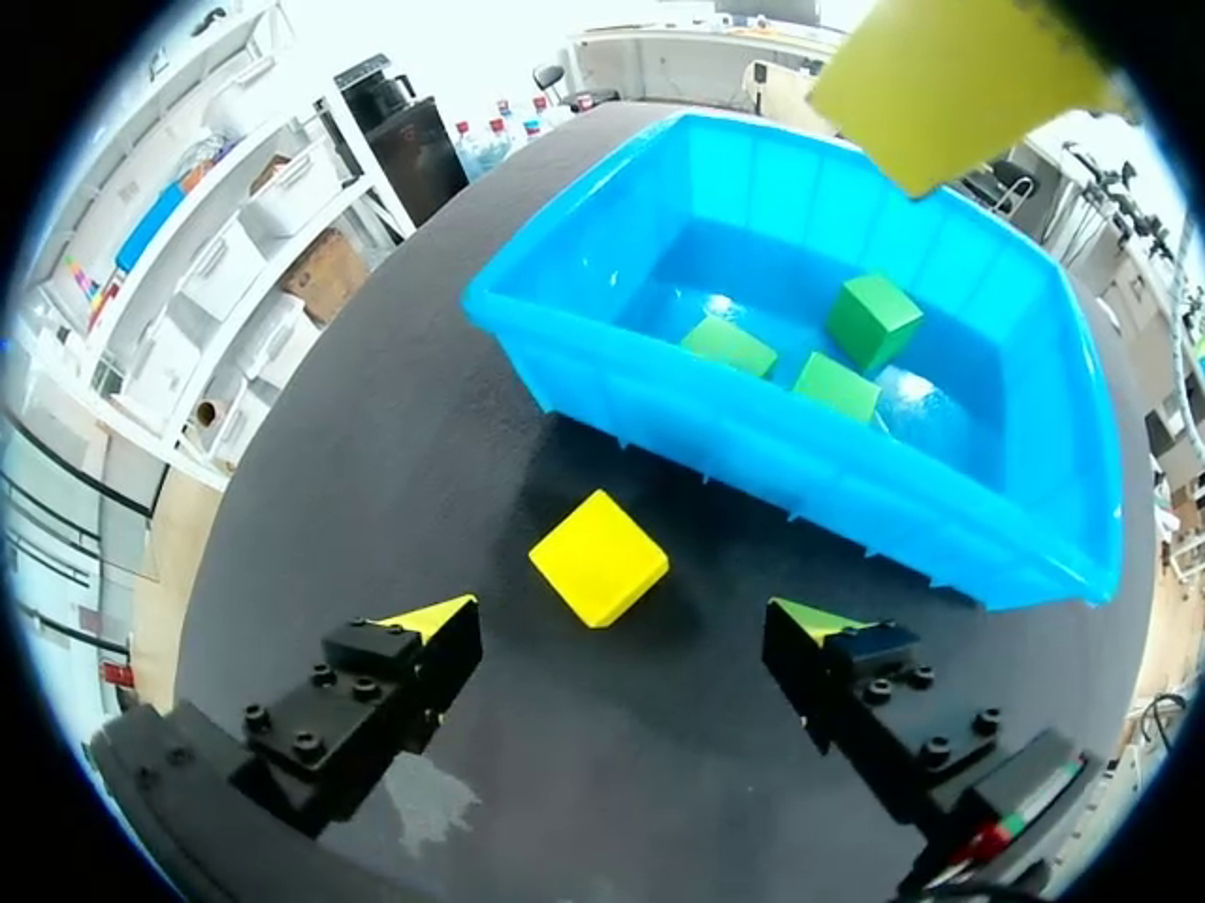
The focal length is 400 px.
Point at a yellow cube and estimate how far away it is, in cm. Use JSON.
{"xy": [595, 559], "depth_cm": 11.3}
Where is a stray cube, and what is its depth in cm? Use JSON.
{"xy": [718, 339], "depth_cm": 13.0}
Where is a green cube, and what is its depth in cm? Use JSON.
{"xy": [872, 324], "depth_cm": 12.8}
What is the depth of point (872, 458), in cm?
7.1
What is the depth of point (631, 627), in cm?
13.1
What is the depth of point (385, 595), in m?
0.146
